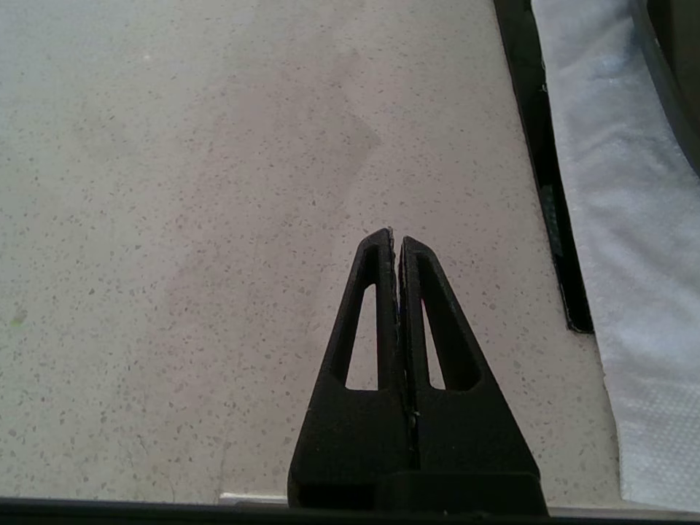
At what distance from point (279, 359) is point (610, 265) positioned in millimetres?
241

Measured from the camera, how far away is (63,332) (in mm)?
339

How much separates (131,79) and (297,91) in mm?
184

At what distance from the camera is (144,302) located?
348 millimetres

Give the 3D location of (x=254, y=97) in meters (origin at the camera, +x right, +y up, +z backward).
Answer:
(-0.094, 0.163, -0.471)

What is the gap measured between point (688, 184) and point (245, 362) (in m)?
0.353

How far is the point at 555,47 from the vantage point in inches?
18.25

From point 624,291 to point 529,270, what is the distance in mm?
64

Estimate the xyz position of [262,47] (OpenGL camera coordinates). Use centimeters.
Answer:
(-9.5, 23.4, -51.6)

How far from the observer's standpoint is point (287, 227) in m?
0.377

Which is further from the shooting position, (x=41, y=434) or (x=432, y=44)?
(x=432, y=44)

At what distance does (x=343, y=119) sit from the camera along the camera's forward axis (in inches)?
17.42

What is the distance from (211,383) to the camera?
1.019 ft

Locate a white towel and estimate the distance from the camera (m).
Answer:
(664,292), 0.324 m

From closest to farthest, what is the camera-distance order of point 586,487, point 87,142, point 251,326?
point 586,487, point 251,326, point 87,142

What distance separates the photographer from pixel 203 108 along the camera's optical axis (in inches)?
18.36

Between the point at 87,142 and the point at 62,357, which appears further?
the point at 87,142

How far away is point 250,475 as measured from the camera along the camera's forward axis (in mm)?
279
